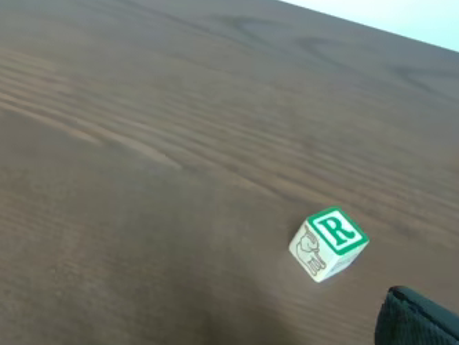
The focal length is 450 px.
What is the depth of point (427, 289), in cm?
29.1
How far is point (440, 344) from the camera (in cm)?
7.4
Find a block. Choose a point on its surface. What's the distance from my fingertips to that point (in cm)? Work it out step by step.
Where the fingertips would meet: at (164, 309), depth: about 9.5 cm
Block: at (328, 242), depth: about 26.4 cm
Forward = object depth - fingertip depth = 26.4 - 9.5 = 16.9 cm
Right of the fingertips: about 9.5 cm
Down from the fingertips: about 2.0 cm
Straight-line distance = sqrt(forward^2 + right^2 + down^2) = sqrt(16.9^2 + 9.5^2 + 2.0^2) = 19.5 cm
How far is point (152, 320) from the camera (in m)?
0.243
